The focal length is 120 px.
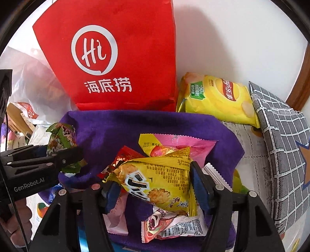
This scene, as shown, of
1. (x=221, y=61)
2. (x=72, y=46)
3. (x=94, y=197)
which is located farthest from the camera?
(x=221, y=61)

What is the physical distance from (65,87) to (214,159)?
0.303m

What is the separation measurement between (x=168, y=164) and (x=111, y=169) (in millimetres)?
102

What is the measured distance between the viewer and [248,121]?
0.192 m

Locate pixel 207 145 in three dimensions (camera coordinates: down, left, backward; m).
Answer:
(0.023, -0.063, -0.135)

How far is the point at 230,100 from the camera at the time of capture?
0.202 metres

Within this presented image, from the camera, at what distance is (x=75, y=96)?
0.215 m

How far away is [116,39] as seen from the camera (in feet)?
0.378

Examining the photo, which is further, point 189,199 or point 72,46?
point 72,46

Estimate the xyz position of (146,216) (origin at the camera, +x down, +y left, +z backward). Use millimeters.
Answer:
(128, 12, -136)

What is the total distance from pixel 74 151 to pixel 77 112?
15.4 centimetres

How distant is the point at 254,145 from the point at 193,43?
0.250 m

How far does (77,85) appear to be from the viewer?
0.616ft

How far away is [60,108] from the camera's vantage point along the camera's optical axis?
9.32 inches

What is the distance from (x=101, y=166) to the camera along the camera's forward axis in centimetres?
19.0

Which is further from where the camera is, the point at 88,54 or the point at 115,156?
the point at 115,156

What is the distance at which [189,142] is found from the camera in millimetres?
143

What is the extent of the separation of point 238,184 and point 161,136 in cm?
15.0

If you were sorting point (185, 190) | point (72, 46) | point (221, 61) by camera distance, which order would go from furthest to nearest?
point (221, 61), point (72, 46), point (185, 190)

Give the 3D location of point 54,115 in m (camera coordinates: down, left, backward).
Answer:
(-0.033, 0.260, -0.234)

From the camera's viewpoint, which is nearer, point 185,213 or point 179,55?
point 185,213

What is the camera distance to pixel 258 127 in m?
0.190

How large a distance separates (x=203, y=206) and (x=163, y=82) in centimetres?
15.2
